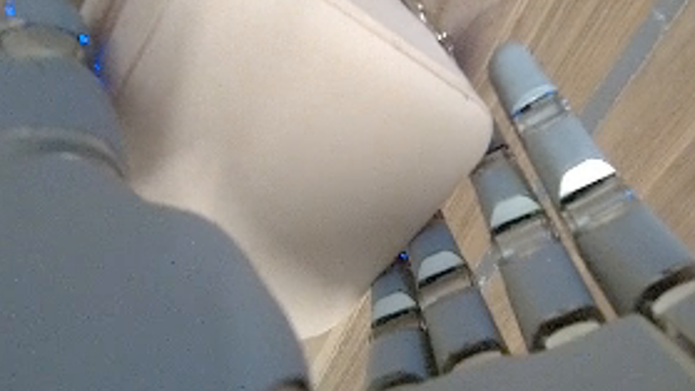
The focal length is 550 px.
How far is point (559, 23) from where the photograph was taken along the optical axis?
19.6cm

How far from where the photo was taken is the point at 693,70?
0.819 ft

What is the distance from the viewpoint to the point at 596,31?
207 millimetres

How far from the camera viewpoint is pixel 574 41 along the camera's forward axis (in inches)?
8.09

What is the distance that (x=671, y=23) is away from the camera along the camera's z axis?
0.727 feet
